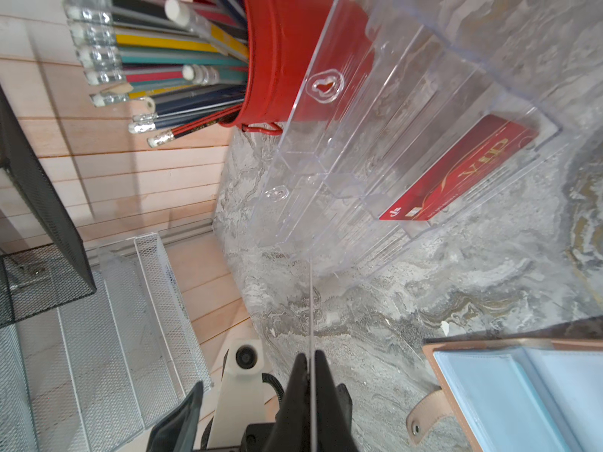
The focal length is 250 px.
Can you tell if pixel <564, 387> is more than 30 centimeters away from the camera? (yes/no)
no
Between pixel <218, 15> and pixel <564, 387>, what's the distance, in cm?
about 28.2 centimeters
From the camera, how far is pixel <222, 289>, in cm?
about 68.4 centimeters
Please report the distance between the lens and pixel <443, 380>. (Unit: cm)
about 22.3 centimeters
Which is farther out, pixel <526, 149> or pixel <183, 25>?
pixel <526, 149>
